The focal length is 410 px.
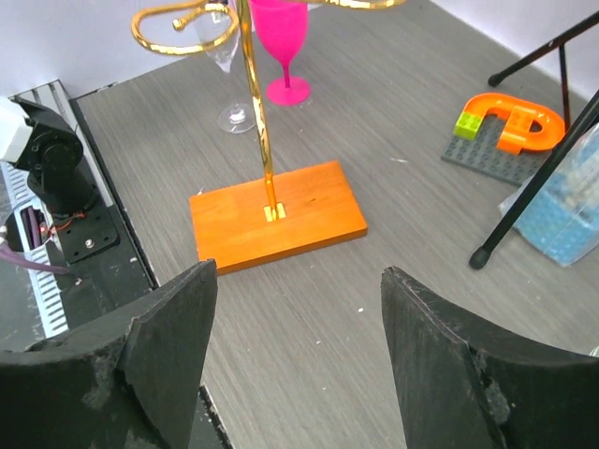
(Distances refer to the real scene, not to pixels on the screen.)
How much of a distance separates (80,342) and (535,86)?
77.3 cm

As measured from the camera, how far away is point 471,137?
0.590 m

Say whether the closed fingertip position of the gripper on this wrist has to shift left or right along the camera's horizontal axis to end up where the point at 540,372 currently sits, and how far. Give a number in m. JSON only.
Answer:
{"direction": "right", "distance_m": 0.031}

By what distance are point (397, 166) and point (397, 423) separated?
342mm

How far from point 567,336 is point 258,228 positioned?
14.78 inches

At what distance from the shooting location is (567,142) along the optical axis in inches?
15.94

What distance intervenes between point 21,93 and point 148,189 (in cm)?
36.5

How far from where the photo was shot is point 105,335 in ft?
0.267

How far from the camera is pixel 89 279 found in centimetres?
50.9

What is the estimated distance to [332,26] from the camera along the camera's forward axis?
0.795 metres

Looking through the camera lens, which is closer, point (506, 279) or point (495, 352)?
point (495, 352)

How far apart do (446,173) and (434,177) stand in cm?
2.0

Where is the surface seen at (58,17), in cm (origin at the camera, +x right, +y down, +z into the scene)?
(-40.5, -34.9, 67.9)

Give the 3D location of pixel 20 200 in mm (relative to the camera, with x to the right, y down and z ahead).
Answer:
(-408, -35, 590)

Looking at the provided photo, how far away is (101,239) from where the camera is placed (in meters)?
0.535

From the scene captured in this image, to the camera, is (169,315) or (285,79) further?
(285,79)

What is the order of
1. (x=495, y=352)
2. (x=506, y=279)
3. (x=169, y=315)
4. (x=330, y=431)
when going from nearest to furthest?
(x=495, y=352) → (x=169, y=315) → (x=330, y=431) → (x=506, y=279)

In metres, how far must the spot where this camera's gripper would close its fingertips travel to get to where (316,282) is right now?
0.348

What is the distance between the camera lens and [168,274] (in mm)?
511

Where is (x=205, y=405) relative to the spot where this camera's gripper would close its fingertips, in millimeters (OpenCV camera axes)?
(-97, 173, 274)

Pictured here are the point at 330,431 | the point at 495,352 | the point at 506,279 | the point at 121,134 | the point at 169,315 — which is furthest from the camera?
the point at 121,134

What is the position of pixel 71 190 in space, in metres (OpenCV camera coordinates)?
(-0.294, -0.044, 0.523)

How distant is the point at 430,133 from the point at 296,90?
9.21 inches

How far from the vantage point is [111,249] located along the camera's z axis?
0.533 metres

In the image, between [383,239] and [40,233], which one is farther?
[40,233]

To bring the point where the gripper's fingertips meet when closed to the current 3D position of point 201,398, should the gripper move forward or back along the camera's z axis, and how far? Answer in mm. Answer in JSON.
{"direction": "forward", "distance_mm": 277}

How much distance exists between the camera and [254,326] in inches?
18.35
